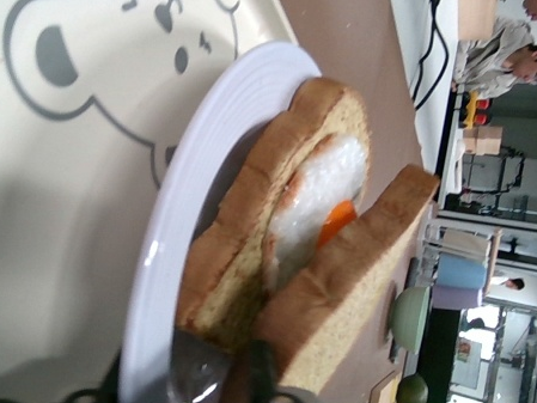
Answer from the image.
how far is the plate located at x=255, y=87 off the gripper centerline, left or right? 2.0 centimeters to the right
left/right distance from the fingertips to the egg slice located at x=319, y=197 5.0 centimeters to the right
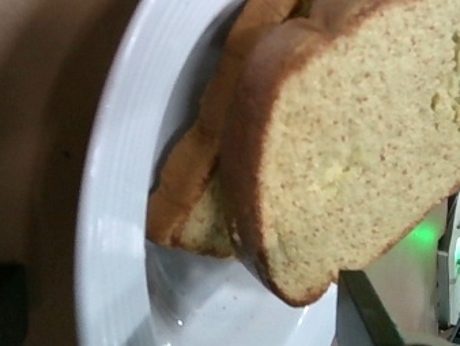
how far is the slice located at x=353, y=127 off the gripper centerline, left or right? 5.5 centimeters to the right
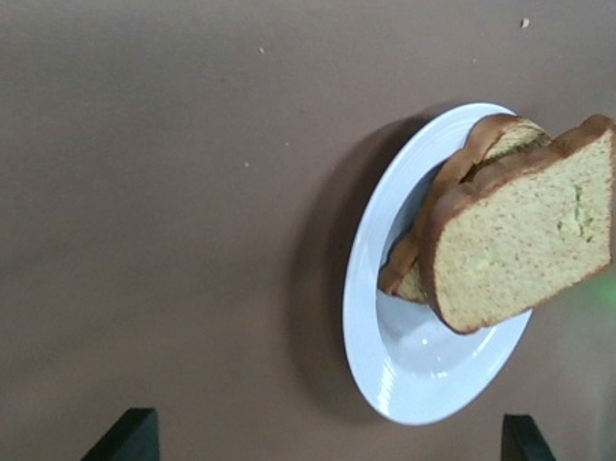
how far is the slice located at x=516, y=235 off the gripper centerline, left or right? 9.9 centimeters to the right
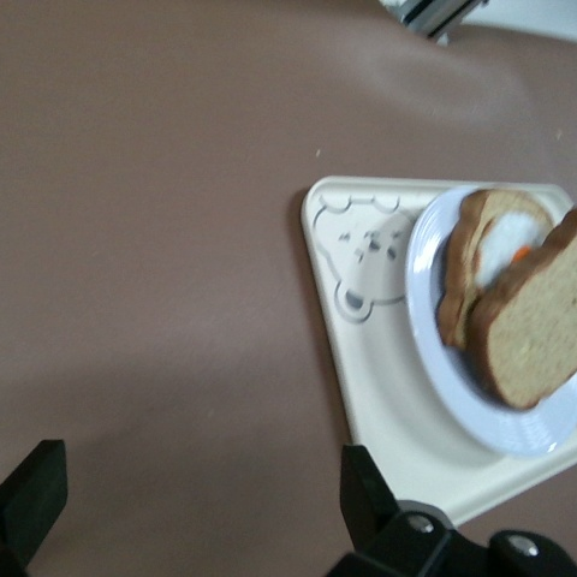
how far is the egg slice located at x=515, y=233 off the gripper centerline, left or right? 24.0 centimeters to the right
